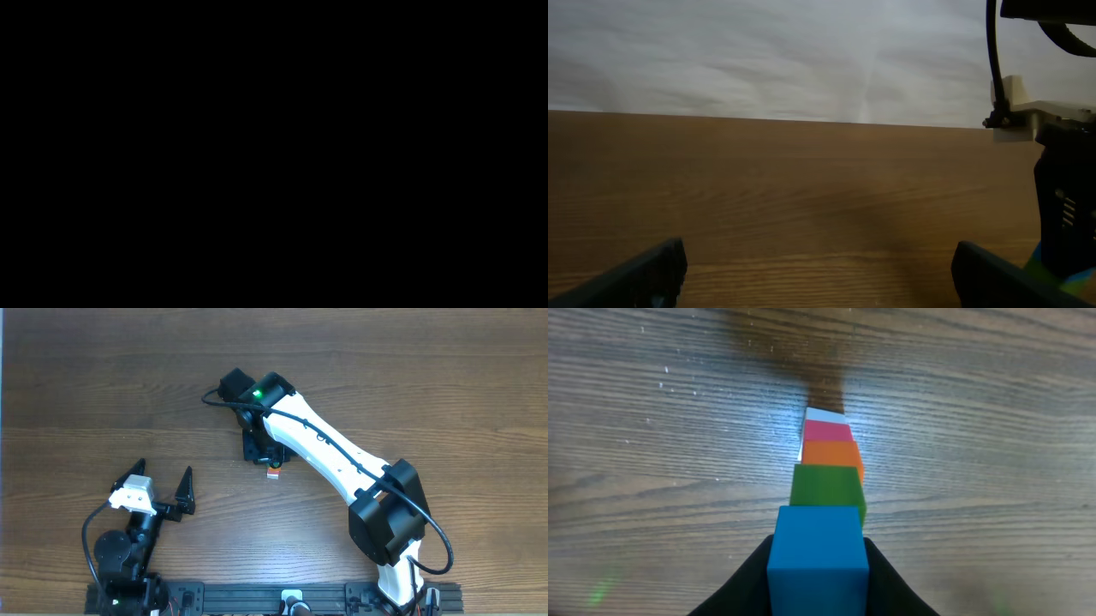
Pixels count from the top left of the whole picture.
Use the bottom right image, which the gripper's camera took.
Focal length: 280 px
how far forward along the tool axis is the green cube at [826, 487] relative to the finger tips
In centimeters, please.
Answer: 1.3 cm
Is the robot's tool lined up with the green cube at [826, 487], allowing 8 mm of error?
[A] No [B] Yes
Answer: A
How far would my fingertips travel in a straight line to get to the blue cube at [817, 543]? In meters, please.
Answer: 0.023 m
